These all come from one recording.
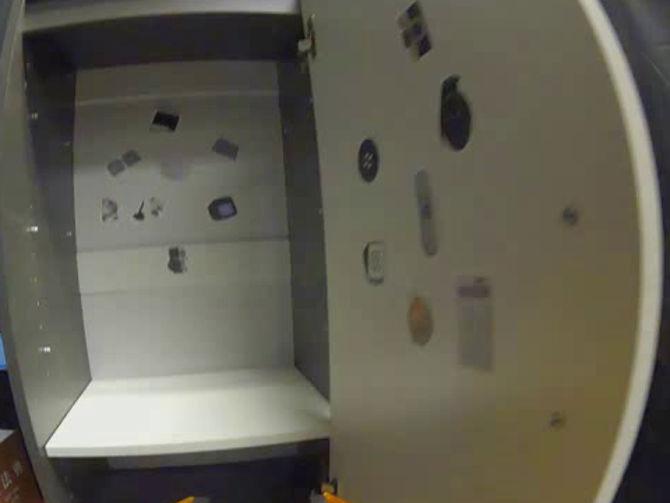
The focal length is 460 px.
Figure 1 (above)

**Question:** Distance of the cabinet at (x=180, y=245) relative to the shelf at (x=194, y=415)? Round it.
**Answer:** 31 centimetres.

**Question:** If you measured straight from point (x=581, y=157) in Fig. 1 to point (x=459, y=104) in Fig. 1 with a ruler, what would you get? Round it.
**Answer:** 9 centimetres.

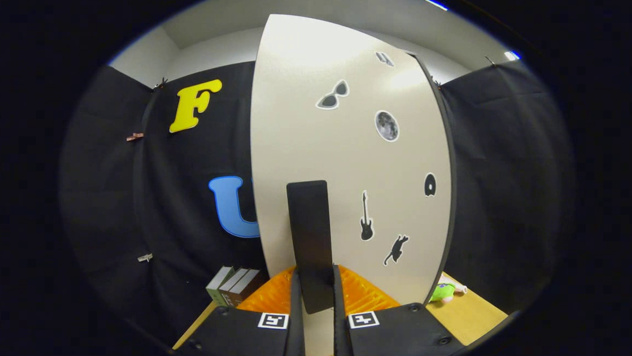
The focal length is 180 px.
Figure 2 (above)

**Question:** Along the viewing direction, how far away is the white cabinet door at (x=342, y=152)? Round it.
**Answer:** 16 centimetres.

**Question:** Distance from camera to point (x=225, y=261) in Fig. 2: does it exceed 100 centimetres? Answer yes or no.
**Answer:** No.

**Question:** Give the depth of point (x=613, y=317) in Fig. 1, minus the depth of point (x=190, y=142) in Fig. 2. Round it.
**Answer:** -53 centimetres.

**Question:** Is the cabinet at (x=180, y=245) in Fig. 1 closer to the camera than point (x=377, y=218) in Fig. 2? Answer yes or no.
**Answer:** No.

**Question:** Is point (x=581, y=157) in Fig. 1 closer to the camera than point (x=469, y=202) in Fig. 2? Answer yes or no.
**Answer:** Yes.

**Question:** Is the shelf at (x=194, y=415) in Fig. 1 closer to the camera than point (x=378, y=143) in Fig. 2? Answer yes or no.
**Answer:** No.

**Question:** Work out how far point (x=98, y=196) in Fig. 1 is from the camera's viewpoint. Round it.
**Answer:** 63 centimetres.

